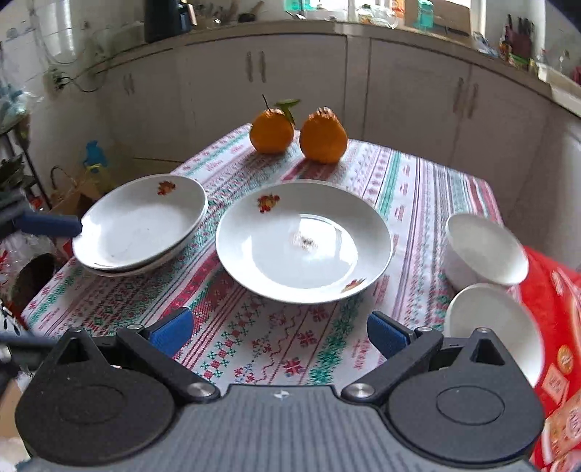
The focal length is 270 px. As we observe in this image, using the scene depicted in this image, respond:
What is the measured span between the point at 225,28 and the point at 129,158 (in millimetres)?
1177

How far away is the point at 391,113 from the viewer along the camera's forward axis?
881mm

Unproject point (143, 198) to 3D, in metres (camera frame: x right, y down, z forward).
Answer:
(-0.200, -0.074, 0.354)

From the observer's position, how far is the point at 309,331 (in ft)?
0.751

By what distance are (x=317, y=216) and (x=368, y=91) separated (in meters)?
0.817

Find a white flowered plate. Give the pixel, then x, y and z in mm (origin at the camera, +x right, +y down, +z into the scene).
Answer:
[304, 241], at (26, -9, 308)

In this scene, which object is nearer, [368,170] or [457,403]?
[457,403]

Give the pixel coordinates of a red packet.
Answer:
[556,327]

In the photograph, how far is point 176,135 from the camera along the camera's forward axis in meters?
1.346

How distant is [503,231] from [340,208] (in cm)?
21.1

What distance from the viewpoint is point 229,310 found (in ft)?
0.804

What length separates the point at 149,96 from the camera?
120.9 cm

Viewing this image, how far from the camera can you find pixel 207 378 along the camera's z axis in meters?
0.196

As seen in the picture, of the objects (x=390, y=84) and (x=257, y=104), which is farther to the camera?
(x=257, y=104)

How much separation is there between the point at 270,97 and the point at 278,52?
20.8 centimetres

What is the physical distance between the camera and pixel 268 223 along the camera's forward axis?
1.065 feet

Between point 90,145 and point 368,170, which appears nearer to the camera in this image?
point 368,170

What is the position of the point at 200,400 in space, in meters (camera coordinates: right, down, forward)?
(-0.019, 0.035, 0.053)

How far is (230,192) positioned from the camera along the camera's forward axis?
1.261ft
